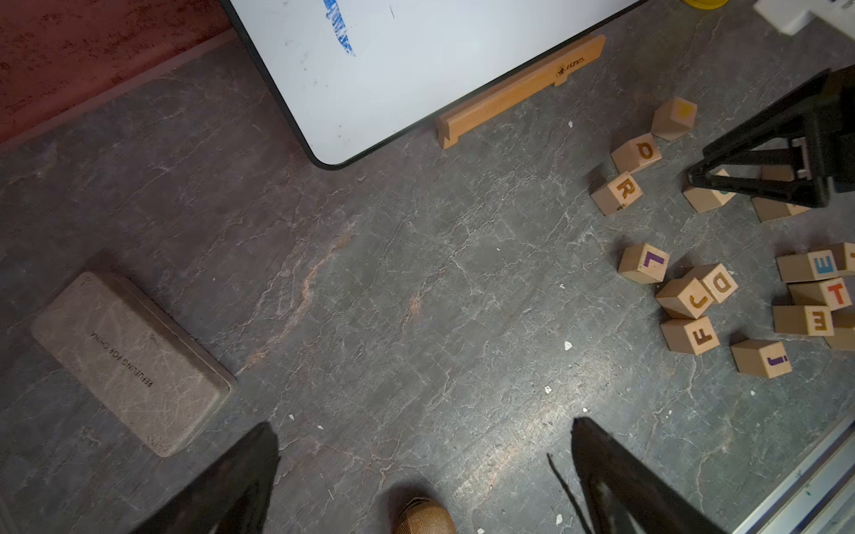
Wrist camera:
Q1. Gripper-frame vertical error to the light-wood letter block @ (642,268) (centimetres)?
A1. Down 5.4 centimetres

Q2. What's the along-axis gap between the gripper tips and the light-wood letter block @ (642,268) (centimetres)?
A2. 21.2 centimetres

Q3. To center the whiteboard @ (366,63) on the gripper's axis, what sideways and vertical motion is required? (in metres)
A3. Left 0.043 metres, up 0.112 metres

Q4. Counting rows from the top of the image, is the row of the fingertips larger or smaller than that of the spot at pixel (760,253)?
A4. Larger

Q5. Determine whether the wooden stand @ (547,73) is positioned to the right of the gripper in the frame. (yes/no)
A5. Yes

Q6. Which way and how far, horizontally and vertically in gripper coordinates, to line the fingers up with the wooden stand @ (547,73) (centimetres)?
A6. Right 12.4 centimetres, up 11.3 centimetres

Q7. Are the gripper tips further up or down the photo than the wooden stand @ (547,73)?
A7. Down

